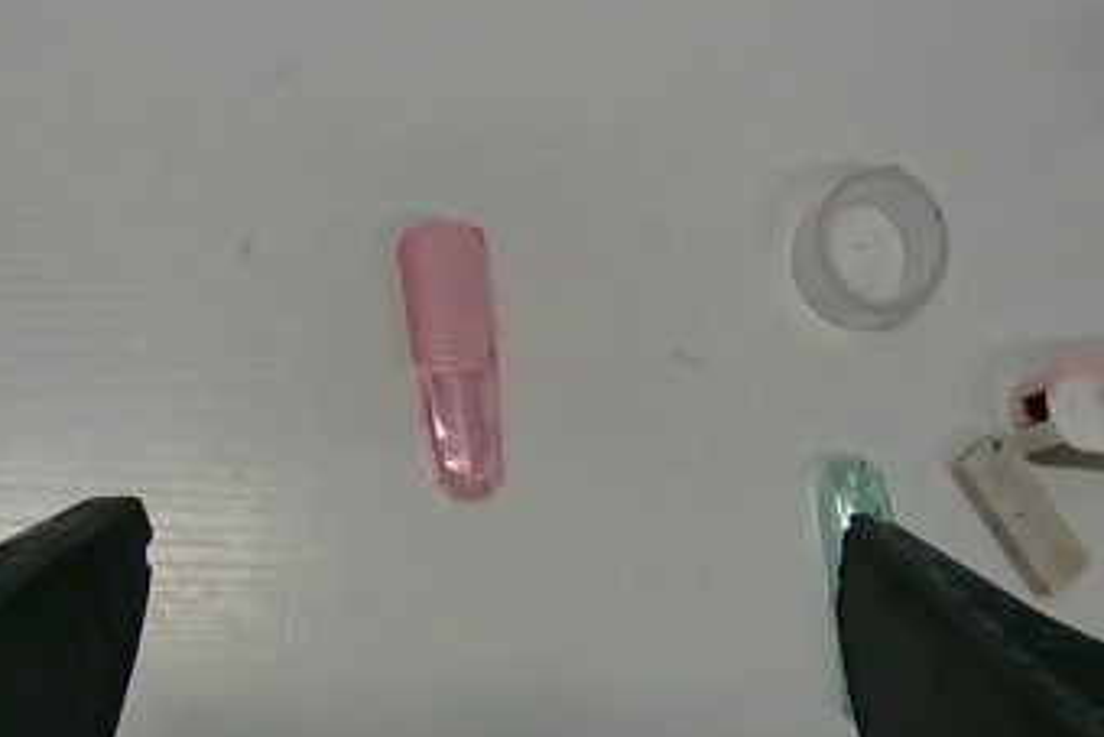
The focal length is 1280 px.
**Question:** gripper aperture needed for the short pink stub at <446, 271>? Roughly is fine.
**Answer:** Best guess: 1 in.

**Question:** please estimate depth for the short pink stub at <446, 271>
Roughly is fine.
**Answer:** Roughly 15 in from the viewpoint.

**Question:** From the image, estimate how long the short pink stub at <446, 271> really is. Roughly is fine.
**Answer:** Looks like 3 in.

